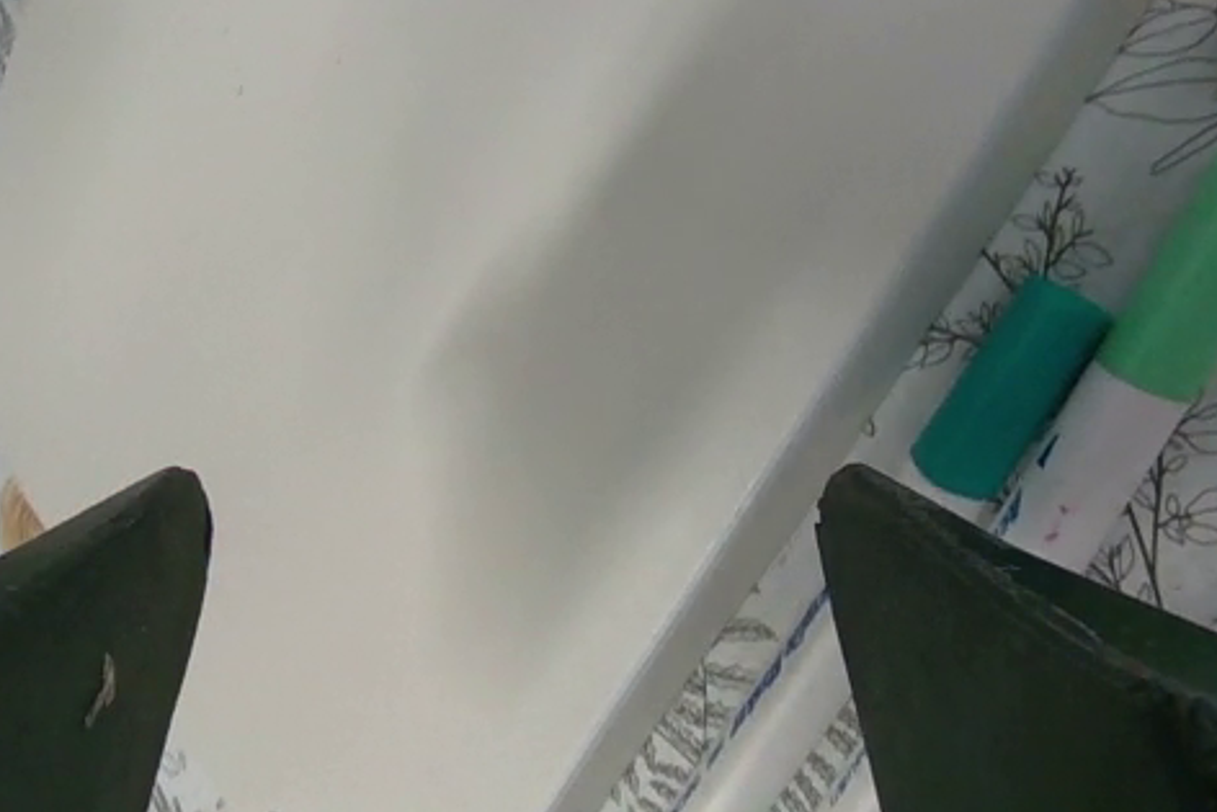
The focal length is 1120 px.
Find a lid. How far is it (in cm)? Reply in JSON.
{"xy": [1035, 354], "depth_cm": 14.6}
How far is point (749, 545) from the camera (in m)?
0.17
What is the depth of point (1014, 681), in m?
0.09
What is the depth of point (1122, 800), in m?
0.07
